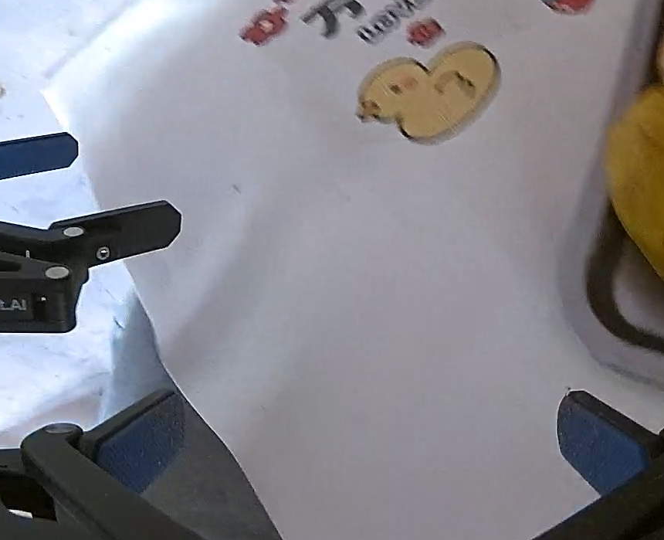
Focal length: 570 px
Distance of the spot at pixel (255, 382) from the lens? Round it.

The depth is 0.25 meters.

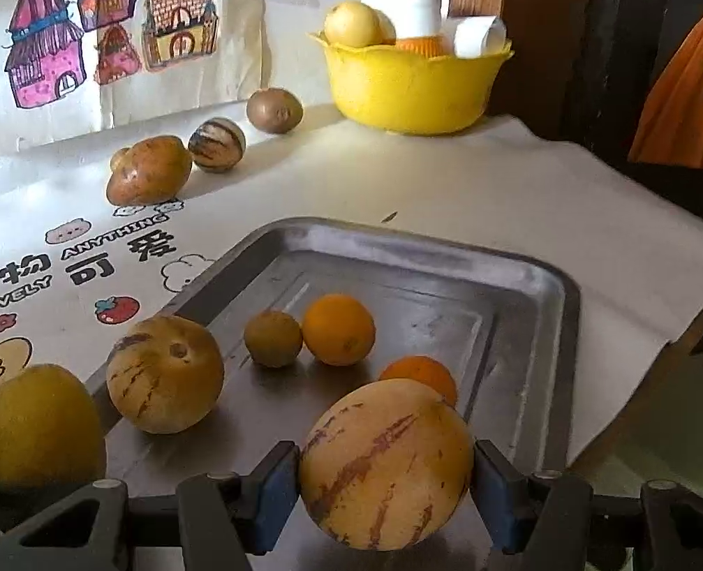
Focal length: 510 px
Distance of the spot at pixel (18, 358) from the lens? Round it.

The depth is 0.25 meters.

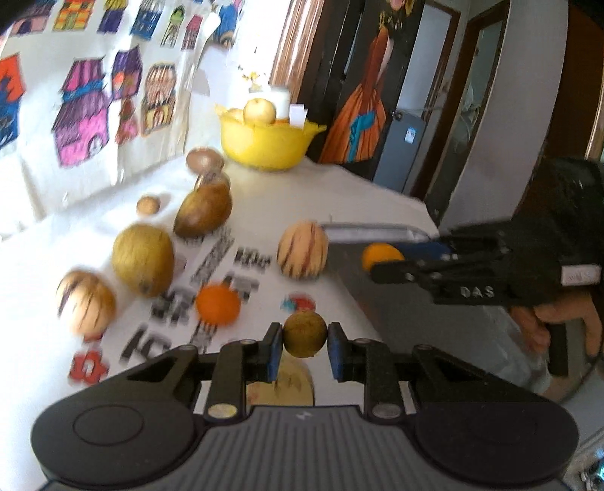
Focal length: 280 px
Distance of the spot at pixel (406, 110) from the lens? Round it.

The depth is 2.11 meters.

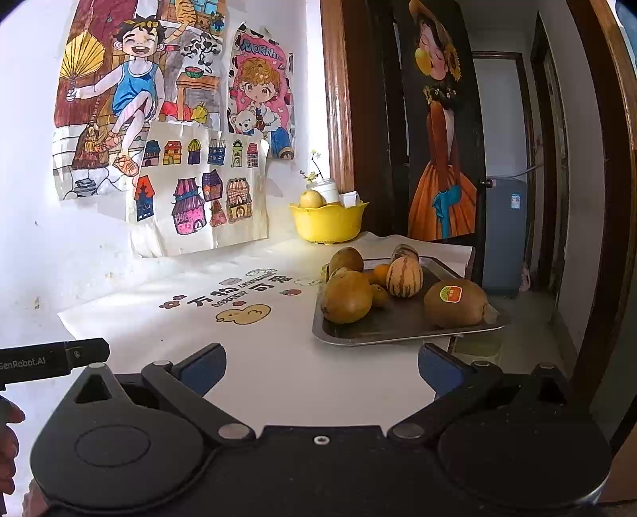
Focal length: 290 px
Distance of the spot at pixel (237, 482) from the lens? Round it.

The depth is 0.04 meters.

